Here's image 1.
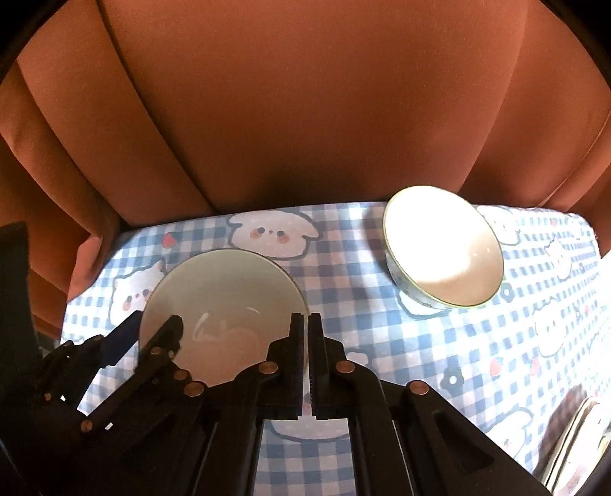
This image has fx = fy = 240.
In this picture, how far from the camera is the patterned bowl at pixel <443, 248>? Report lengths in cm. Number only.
21.8
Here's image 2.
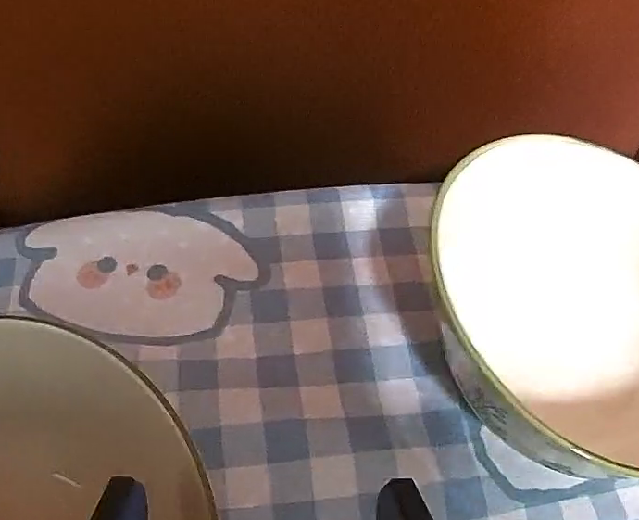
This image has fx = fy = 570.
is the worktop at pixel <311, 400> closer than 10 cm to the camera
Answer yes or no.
no
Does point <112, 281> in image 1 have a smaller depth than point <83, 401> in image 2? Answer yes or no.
no
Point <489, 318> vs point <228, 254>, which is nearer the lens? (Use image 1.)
point <228, 254>
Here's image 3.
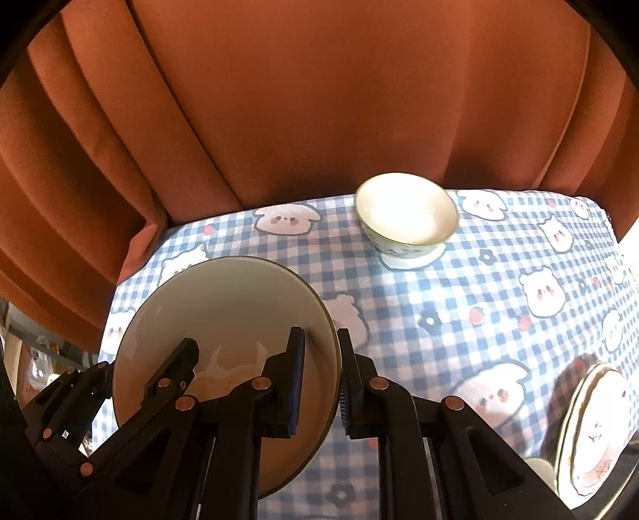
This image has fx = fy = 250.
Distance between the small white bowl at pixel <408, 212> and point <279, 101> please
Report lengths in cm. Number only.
21.9
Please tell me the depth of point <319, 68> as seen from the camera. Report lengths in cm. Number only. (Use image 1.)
13.3
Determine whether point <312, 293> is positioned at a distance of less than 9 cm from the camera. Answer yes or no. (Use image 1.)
no
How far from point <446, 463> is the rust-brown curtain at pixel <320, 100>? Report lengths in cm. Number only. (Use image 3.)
32.6
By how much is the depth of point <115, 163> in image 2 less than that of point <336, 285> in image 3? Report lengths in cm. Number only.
6.3
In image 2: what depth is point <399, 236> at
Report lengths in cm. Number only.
24.9
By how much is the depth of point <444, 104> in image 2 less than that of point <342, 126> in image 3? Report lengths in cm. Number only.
3.8
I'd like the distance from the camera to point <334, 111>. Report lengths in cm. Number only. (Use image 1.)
17.2
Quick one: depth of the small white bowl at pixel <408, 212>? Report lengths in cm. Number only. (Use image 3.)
31.0
